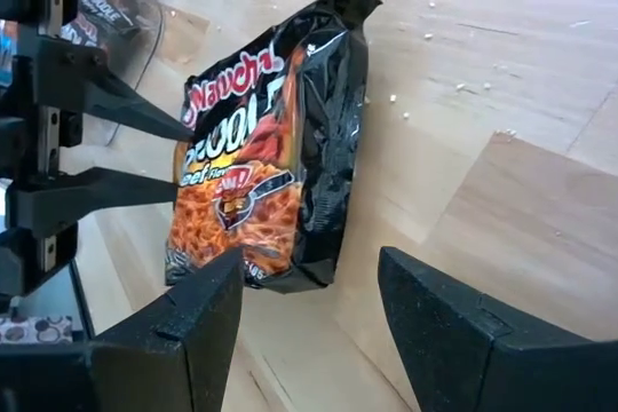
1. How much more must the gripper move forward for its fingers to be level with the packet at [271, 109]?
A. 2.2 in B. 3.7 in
A
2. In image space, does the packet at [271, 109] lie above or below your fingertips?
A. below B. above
B
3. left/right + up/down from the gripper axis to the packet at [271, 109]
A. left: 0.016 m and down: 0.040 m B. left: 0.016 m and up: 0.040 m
B
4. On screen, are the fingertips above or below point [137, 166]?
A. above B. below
B
